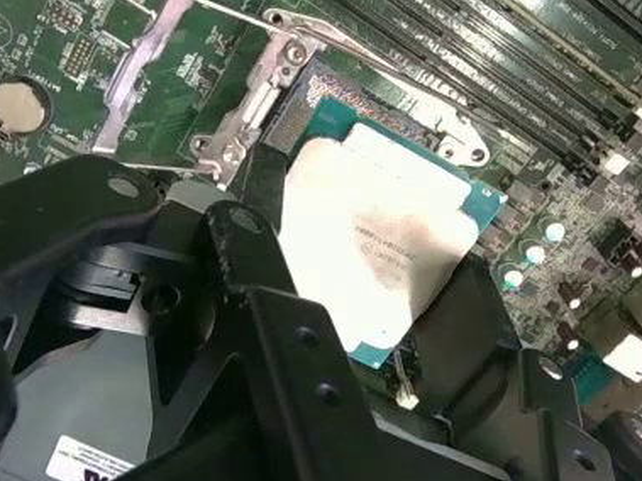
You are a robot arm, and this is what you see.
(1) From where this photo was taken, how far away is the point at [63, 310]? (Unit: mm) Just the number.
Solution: 100
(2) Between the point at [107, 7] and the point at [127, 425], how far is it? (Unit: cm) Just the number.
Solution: 14.9
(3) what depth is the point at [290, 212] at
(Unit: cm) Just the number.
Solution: 14.1
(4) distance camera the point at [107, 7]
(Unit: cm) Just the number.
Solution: 24.6
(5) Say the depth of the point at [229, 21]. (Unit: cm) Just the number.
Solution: 24.8
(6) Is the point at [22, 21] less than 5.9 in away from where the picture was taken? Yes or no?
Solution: no
